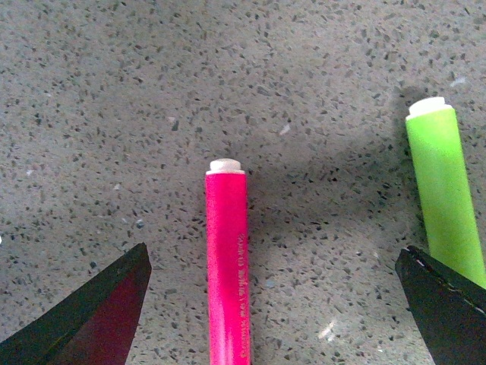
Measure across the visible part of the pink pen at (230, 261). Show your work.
True size ~ 1.5 cm
Edges: (207, 262), (247, 261)
Apparent size = sqrt((247 - 207)**2 + (262 - 261)**2) = 40 px
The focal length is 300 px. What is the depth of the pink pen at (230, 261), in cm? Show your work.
Depth = focal length * true size / apparent size = 300 * 1.5 / 40 = 11.2 cm
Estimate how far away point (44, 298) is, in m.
0.131
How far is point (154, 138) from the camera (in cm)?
12.6
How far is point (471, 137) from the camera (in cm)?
11.0
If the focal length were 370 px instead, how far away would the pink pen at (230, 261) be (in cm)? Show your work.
Depth = focal length * true size / apparent size = 370 * 1.5 / 40 = 13.9 cm
